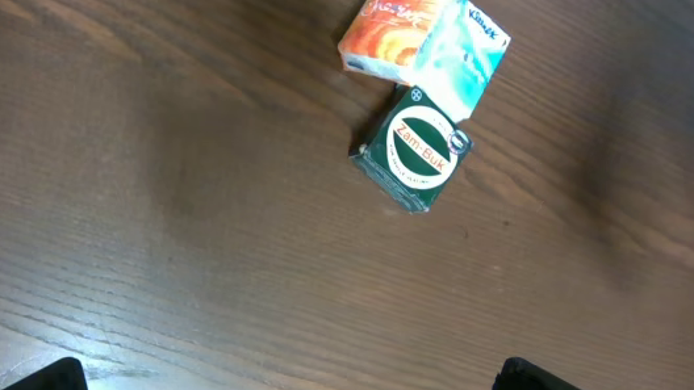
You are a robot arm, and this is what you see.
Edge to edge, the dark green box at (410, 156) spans 6.1 cm.
